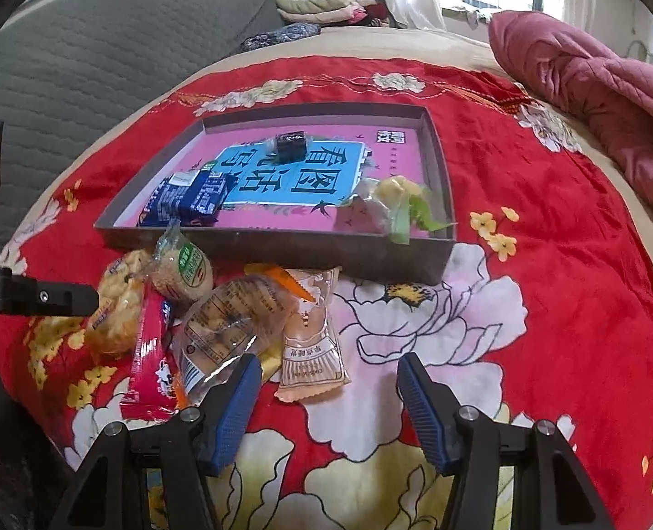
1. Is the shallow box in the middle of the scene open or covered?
Open, with no lid on.
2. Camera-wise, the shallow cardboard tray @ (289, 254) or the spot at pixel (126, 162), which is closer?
The shallow cardboard tray @ (289, 254)
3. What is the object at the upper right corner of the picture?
It is a bunched-up pink quilt or blanket.
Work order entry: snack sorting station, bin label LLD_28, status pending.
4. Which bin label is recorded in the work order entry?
LLD_28
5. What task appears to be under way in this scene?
A gripper appears to be moving small packaged snacks into or out of a shallow box.
